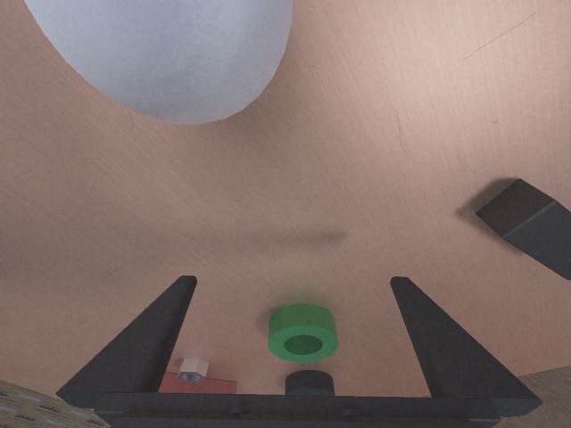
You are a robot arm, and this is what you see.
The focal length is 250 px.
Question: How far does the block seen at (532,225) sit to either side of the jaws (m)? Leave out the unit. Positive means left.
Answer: -0.12

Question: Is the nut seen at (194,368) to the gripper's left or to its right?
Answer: left

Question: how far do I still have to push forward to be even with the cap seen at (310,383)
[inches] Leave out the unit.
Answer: 1

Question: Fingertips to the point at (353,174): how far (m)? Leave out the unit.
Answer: 0.07

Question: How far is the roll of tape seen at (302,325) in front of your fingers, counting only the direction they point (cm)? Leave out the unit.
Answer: 2

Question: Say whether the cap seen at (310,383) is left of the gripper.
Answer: No

